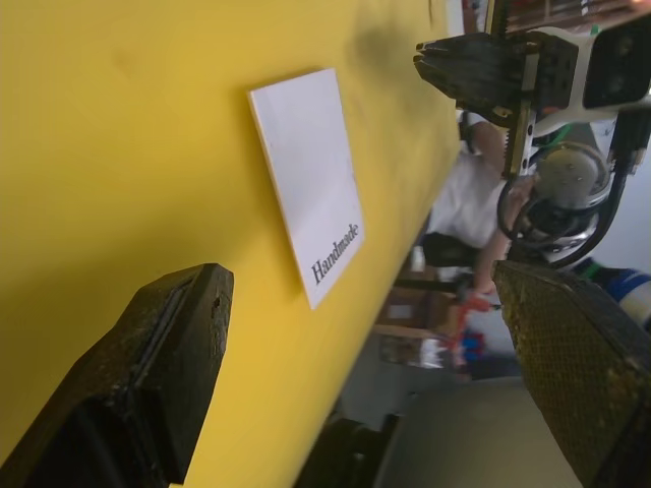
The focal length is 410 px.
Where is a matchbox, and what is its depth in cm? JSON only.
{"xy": [309, 178], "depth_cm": 16.5}
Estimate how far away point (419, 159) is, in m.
0.339
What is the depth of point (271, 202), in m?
0.152
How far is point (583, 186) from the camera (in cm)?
30.2
